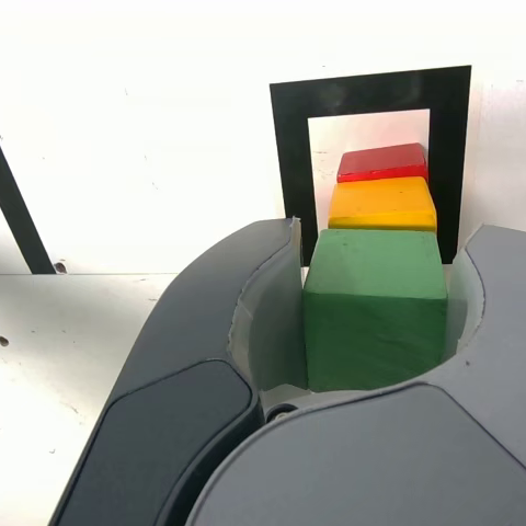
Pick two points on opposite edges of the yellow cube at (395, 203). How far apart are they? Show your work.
Actual span ~ 4.0 cm
Edges: (331, 201), (433, 205)
Span in the image = sqrt((433 - 331)**2 + (205 - 201)**2) = 102 px
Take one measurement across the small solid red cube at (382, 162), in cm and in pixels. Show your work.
Actual span ~ 4.0 cm
Edges: (339, 164), (424, 161)
Span in the image = sqrt((424 - 339)**2 + (164 - 161)**2) = 85 px
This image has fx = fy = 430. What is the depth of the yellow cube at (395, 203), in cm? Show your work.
Depth = focal length * actual span / span in the image = 430 * 4.0 / 102 = 16.9 cm
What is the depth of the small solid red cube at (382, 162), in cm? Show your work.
Depth = focal length * actual span / span in the image = 430 * 4.0 / 85 = 20.2 cm
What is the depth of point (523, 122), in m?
0.21
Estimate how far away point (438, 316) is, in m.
0.12
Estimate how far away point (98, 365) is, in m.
0.34
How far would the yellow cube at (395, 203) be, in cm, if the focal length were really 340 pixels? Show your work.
Depth = focal length * actual span / span in the image = 340 * 4.0 / 102 = 13.3 cm
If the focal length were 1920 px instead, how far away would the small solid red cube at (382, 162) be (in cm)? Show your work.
Depth = focal length * actual span / span in the image = 1920 * 4.0 / 85 = 90.4 cm
